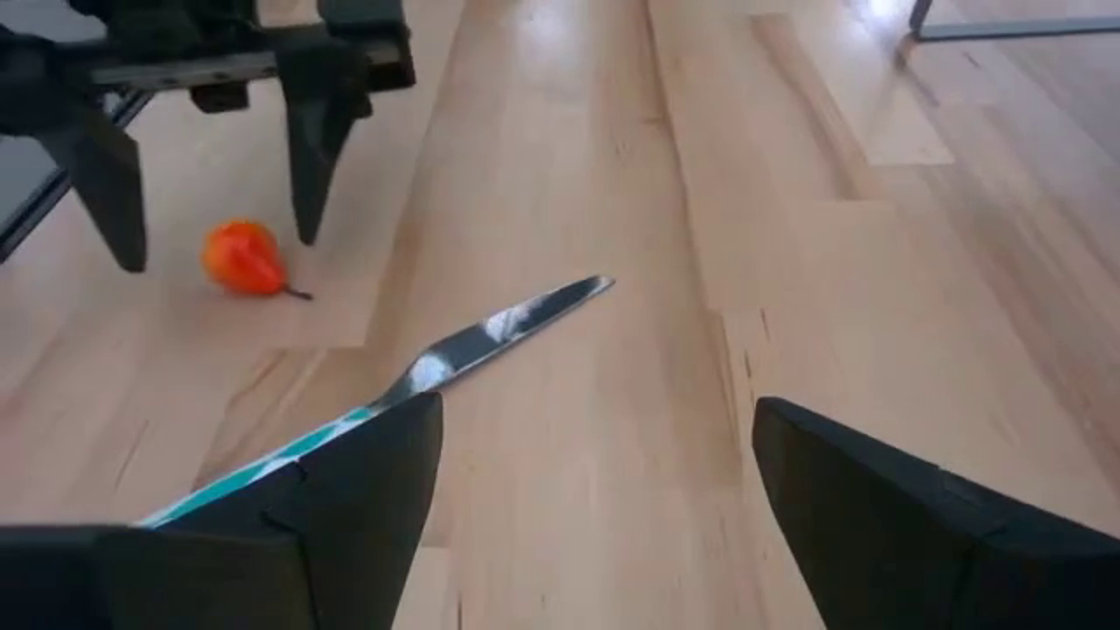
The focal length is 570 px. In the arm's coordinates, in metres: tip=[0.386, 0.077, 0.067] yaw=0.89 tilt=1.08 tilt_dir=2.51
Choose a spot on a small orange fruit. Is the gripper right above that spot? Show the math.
Small orange fruit: pixel (242, 263)
Going straight down, the gripper lands at: (610, 559)
Gap right in the picture ≈ -0.148 m
Gap up in the picture ≈ 0.118 m
Picture right, in the arm's axes = (cos(yaw), sin(yaw)) = (cos(0.89), sin(0.89)) = (0.629, 0.777)
Picture up, in the arm's axes = (-sin(yaw), cos(yaw)) = (-0.777, 0.629)
Move = gap right × picture right + gap up × picture up = -0.148 × (0.629, 0.777) + 0.118 × (-0.777, 0.629) = (-0.185, -0.041) m
New position = tip + move = (0.386, 0.077) + (-0.185, -0.041) = (0.201, 0.036) m
Distance to move = √((-0.185)² + (-0.041)²) = 0.189 m
Lined up (within 0.02 m)? 0.189 ≥ 0.02, so no
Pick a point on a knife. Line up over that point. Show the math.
Knife: pixel (483, 340)
Going straight down, the gripper lands at: (610, 559)
Gap right in the picture ≈ -0.045 m
Gap up in the picture ≈ 0.084 m
Picture right, in the arm's axes = (cos(yaw), sin(yaw)) = (cos(0.89), sin(0.89)) = (0.629, 0.777)
Picture up, in the arm's axes = (-sin(yaw), cos(yaw)) = (-0.777, 0.629)
Move = gap right × picture right + gap up × picture up = -0.045 × (0.629, 0.777) + 0.084 × (-0.777, 0.629) = (-0.094, 0.018) m
New position = tip + move = (0.386, 0.077) + (-0.094, 0.018) = (0.292, 0.095) m
Distance to move = √((-0.094)² + 0.018²) = 0.096 m
Lined up before the move (within 0.02 m)? 0.096 ≥ 0.02, so no
